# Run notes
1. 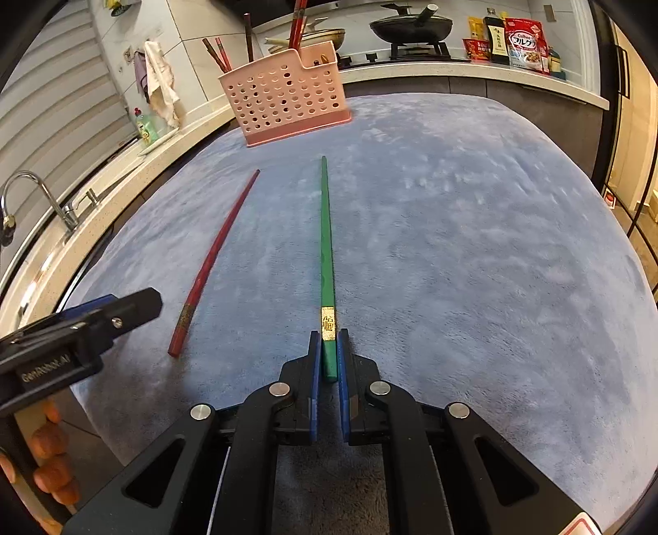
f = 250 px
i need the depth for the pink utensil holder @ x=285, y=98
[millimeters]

315

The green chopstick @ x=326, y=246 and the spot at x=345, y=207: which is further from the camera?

spot at x=345, y=207

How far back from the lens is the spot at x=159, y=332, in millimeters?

160

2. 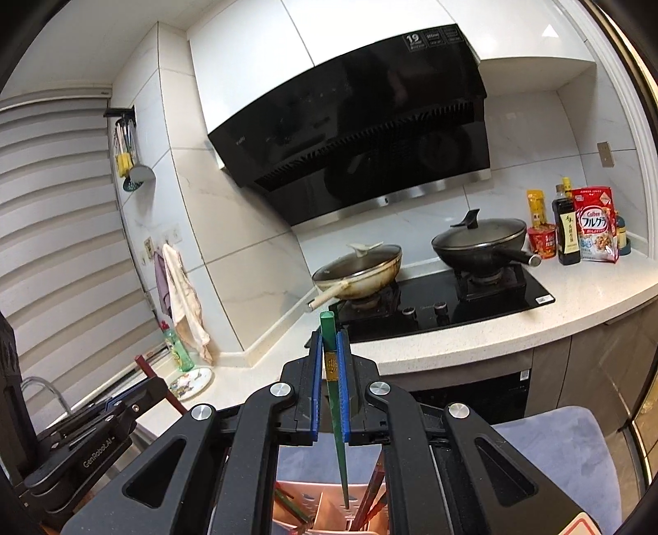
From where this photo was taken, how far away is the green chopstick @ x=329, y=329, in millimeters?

123

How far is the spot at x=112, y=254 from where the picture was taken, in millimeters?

759

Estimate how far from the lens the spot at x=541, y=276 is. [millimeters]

603

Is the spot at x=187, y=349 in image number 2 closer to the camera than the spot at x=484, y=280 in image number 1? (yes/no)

No.

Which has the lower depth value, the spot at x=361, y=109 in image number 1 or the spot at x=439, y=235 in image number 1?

spot at x=439, y=235 in image number 1

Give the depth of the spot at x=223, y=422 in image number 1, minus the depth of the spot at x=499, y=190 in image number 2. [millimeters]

-763

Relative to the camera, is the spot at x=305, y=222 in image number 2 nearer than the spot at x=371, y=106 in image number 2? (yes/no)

No.

